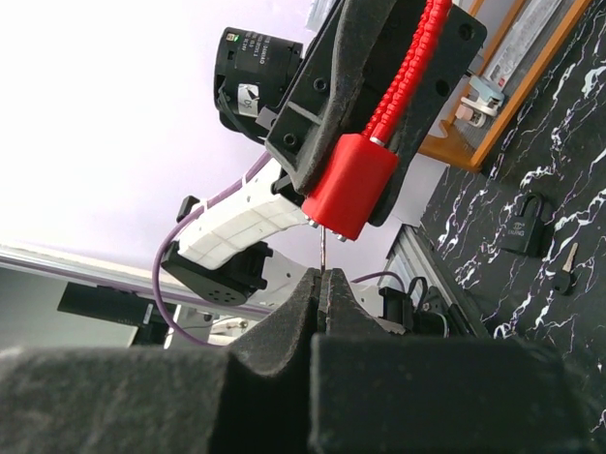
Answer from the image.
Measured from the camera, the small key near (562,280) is 49.3 centimeters away.
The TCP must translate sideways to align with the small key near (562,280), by 26.7 centimeters to the right.
